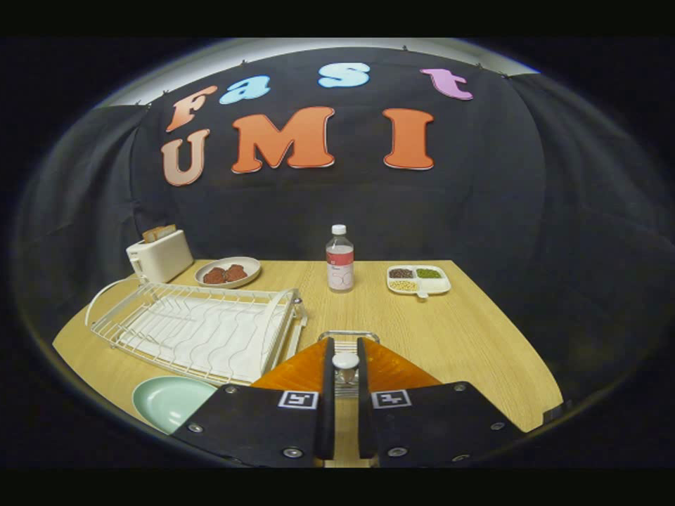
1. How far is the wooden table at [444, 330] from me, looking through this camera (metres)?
About 0.373 metres.
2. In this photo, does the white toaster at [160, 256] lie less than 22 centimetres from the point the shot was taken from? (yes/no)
No
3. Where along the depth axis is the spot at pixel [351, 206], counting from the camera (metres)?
It's about 0.756 metres away.
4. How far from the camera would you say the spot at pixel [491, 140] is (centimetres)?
About 57.9 centimetres.
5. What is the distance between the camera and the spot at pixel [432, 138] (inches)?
It's about 24.4 inches away.
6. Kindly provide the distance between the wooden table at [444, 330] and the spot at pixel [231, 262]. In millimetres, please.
roughly 653 millimetres
